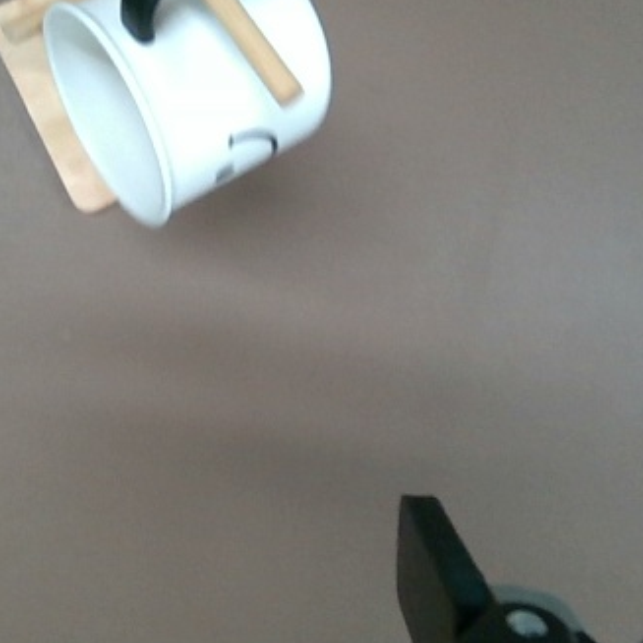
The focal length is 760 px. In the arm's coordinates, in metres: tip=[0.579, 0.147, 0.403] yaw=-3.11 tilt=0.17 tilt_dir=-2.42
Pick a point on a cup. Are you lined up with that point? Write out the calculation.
Cup: pixel (195, 81)
Going straight down, the gripper lands at: (140, 343)
Gap right in the picture ≈ 0.017 m
Gap up in the picture ≈ 0.126 m
Picture right, in the arm's axes = (cos(yaw), sin(yaw)) = (cos(-3.11), sin(-3.11)) = (-1.000, -0.032)
Picture up, in the arm's axes = (-sin(yaw), cos(yaw)) = (0.032, -1.000)
Move = gap right * picture right + gap up * picture up = 0.017 * (-1.000, -0.032) + 0.126 * (0.032, -1.000) = (-0.013, -0.127) m
New position = tip + move = (0.579, 0.147) + (-0.013, -0.127) = (0.566, 0.020) m
Distance to move = sqrt((-0.013)^2 + (-0.127)^2) = 0.128 m
Lined up (within 0.02 m)? 0.128 >= 0.02, so no
